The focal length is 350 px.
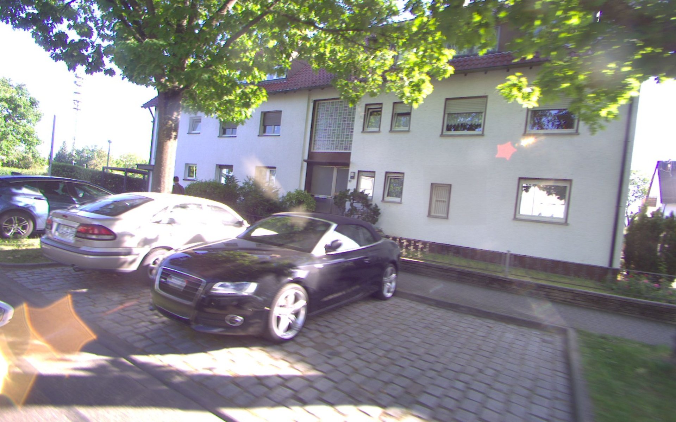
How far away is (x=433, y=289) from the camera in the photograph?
7.02 meters

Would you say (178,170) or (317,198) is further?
(178,170)

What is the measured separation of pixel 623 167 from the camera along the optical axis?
10.4 m

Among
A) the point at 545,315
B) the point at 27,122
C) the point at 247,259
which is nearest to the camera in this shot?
the point at 247,259

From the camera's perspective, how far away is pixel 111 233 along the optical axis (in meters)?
4.81

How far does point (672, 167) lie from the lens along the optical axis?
42.3 metres

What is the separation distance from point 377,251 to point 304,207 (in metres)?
10.0

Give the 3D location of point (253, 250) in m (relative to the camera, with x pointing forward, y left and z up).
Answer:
(4.14, 1.03, -0.35)

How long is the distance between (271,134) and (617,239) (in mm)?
14876

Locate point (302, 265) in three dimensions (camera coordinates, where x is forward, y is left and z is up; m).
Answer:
(4.07, 0.44, -0.51)

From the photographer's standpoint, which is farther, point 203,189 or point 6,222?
point 203,189

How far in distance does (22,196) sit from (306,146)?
10.8 metres

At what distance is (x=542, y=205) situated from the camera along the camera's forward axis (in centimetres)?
1184

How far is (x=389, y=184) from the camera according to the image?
14.7 m

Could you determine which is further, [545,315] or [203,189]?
[203,189]

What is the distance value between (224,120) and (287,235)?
6.22 meters

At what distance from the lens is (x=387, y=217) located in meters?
14.4

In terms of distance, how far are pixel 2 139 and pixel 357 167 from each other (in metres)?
33.4

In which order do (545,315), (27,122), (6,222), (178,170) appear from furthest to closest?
(27,122), (178,170), (6,222), (545,315)

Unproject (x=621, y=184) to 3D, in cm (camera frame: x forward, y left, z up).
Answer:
(1035, -839, 105)

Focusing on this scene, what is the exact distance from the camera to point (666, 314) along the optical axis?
6.18 m

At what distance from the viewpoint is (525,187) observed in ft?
39.9

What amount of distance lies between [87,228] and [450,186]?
11635 millimetres
